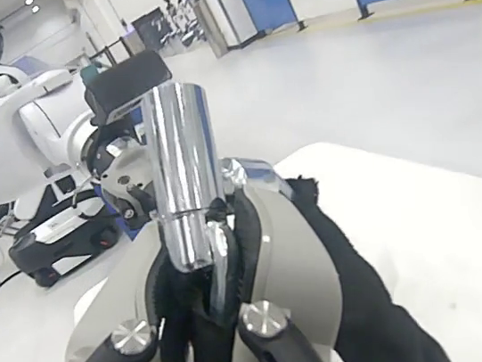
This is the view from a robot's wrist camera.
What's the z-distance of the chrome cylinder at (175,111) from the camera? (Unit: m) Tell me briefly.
The depth is 0.116 metres.

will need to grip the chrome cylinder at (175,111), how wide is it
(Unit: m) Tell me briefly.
roughly 0.017 metres

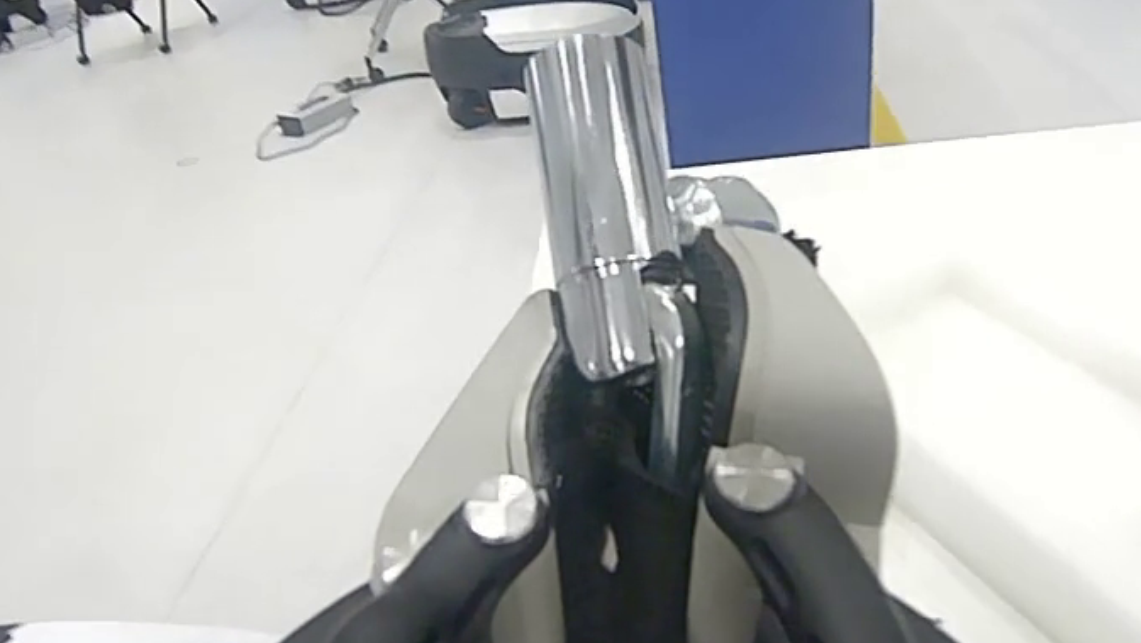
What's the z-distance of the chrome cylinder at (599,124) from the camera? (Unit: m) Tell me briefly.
The depth is 0.117 metres.

